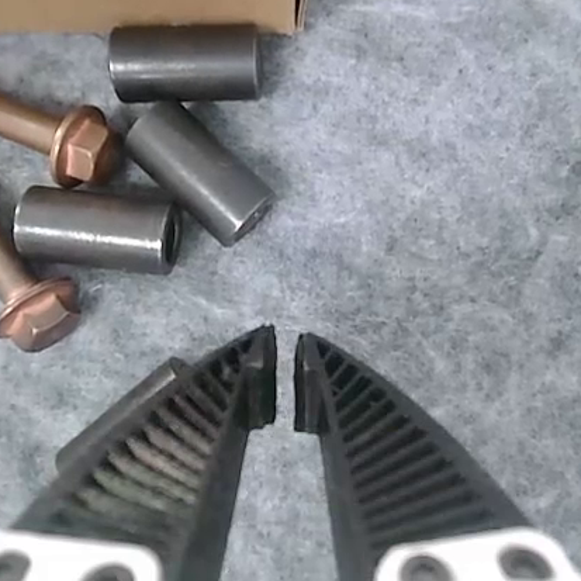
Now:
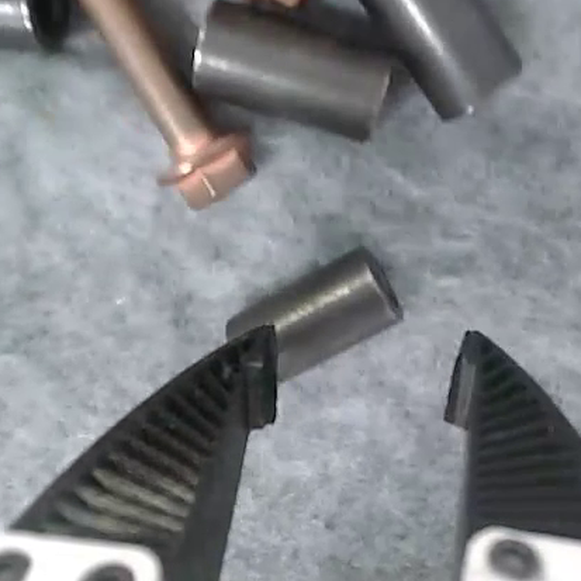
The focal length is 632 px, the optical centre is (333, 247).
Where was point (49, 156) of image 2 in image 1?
out of view
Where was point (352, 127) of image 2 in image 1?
[150, 263]
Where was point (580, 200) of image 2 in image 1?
[365, 299]
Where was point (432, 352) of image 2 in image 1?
[270, 464]
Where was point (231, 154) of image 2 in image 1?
[49, 296]
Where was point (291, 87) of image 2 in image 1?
[93, 236]
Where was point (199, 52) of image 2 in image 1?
[16, 222]
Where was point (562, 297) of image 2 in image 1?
hidden
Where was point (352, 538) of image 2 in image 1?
out of view
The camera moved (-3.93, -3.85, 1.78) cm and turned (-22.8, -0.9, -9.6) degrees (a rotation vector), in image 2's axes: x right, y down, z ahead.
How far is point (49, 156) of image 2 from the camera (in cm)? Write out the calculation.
Same point in image 1: out of view, so can't triangulate
Depth ~ 13.4 cm
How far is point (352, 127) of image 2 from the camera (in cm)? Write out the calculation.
Same point in image 1: (150, 263)
Lens distortion: small
With the camera's turn undone = (150, 263) rotated by (22.8, 0.9, 9.6) degrees = (168, -32)
Parallax in x = 168 - 352 = -184 px
Pixels from centre = 168 - 333 = -165 px
Depth = (focal length * move right - pixels from centre * move ahead) / parallax = (632 * (-3.93) - (-165) * 1.78) / (-184) = (-2483.76 - (-293.7)) / (-184) = -2190.06 / (-184) = 11.9 cm
